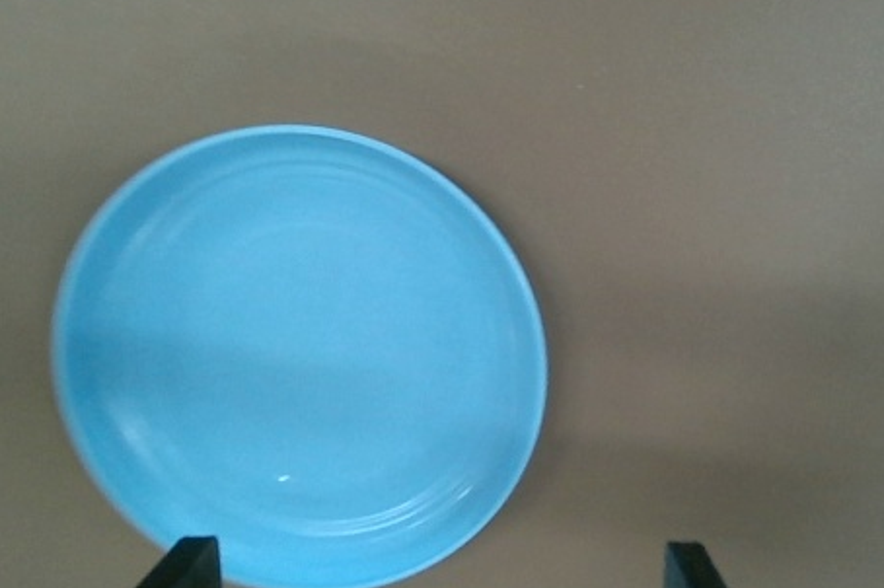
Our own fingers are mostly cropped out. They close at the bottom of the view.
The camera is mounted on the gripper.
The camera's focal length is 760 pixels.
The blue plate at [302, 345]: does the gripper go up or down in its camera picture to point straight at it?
up
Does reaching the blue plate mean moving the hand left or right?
left
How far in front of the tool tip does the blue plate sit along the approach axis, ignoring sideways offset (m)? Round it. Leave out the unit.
0.16
